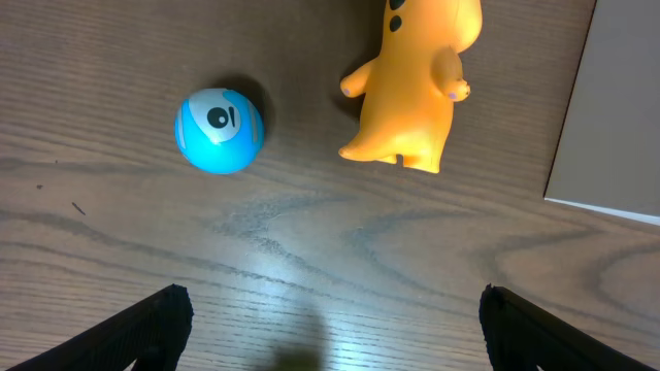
How wide do my fingers need to spread to hold the blue ball, in millimeters? 56
From the camera, how far is the blue ball, in millimeters? 207
Find the distance between the yellow toy and the camera. I need it in millimeters. 209
